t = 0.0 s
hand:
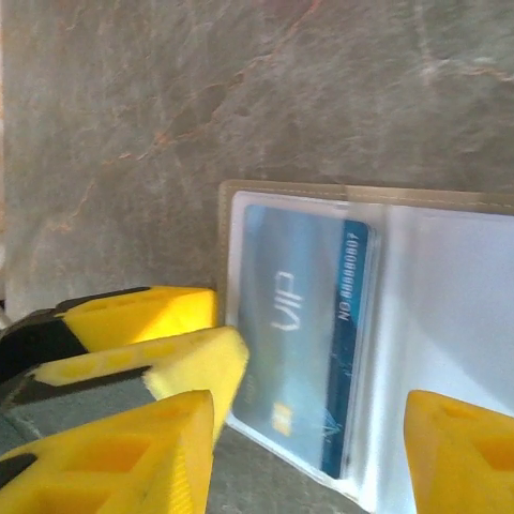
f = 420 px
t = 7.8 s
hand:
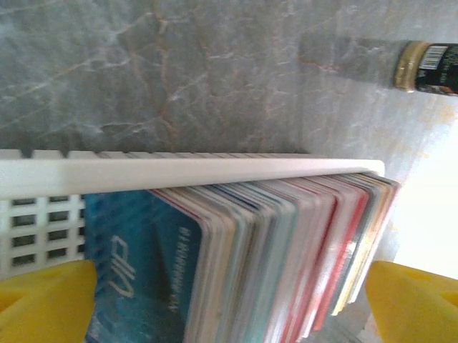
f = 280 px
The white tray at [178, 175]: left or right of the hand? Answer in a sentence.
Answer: I'd say left.
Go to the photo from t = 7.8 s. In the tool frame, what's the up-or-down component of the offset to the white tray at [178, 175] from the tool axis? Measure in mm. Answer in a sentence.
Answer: It's 39 mm up.
